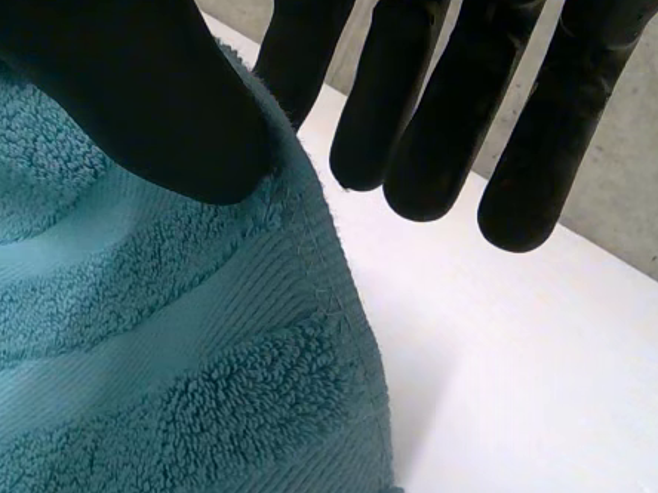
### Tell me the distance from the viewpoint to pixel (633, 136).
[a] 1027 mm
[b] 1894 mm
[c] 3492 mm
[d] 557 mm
d

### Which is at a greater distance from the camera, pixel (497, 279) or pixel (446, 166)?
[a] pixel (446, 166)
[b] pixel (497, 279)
b

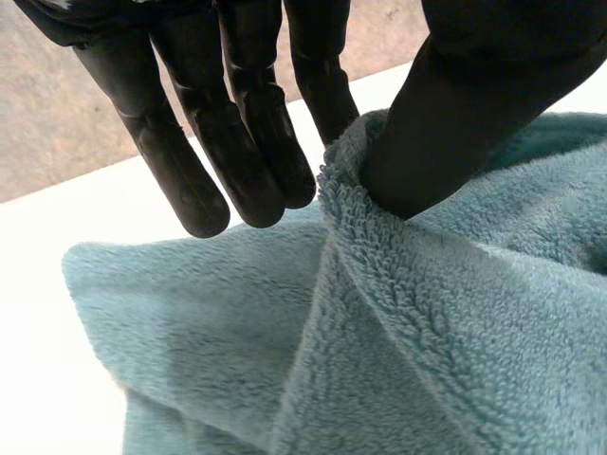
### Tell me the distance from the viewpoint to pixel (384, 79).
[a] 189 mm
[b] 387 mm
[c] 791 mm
c

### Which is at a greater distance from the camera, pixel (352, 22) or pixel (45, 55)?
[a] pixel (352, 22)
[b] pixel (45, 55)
a

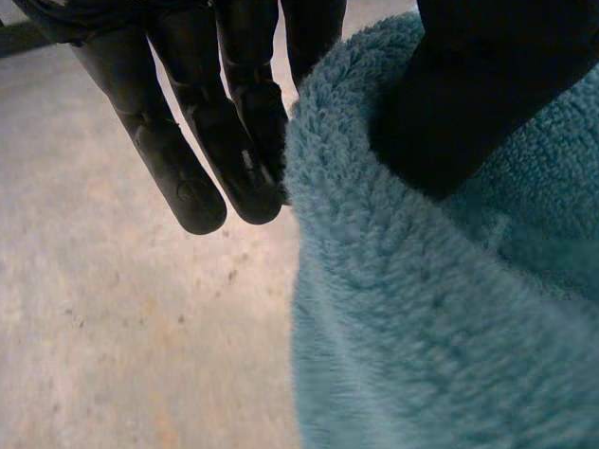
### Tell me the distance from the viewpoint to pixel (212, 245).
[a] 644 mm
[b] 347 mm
a

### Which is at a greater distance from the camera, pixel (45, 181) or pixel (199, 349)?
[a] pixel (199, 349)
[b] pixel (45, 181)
b

